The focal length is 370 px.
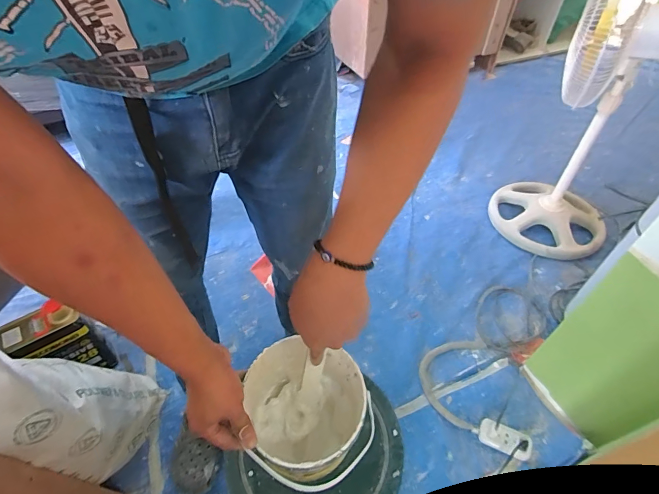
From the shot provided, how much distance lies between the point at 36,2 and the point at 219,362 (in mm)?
352

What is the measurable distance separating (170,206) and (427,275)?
101.3cm

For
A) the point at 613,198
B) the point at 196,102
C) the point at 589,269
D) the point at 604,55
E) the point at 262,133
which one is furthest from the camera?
the point at 613,198

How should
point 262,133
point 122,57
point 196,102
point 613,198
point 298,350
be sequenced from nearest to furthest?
point 122,57 → point 196,102 → point 262,133 → point 298,350 → point 613,198

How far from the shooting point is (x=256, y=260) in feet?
4.30

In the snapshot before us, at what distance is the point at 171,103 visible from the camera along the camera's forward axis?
0.43m

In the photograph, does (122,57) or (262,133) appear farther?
(262,133)

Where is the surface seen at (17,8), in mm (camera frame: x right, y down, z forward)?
(-149, -114, 179)

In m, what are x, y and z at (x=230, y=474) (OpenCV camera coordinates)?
(-0.161, 0.371, 0.609)

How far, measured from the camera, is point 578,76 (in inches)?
40.44

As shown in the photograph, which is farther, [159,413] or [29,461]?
[159,413]

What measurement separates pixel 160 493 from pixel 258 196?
0.74 meters

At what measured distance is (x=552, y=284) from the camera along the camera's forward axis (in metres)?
1.25

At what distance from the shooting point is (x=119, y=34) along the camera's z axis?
22.7 centimetres

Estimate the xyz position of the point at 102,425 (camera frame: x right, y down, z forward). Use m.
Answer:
(-0.422, 0.332, 0.695)

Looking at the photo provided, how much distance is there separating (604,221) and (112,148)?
166.4cm

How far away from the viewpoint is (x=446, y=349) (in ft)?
3.68

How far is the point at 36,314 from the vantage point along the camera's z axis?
917mm

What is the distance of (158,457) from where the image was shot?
89.6 centimetres

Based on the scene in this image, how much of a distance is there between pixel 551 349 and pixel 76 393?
1.08 m

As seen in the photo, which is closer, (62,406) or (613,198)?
(62,406)

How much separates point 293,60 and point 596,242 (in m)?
1.41

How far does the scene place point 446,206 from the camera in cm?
161.9
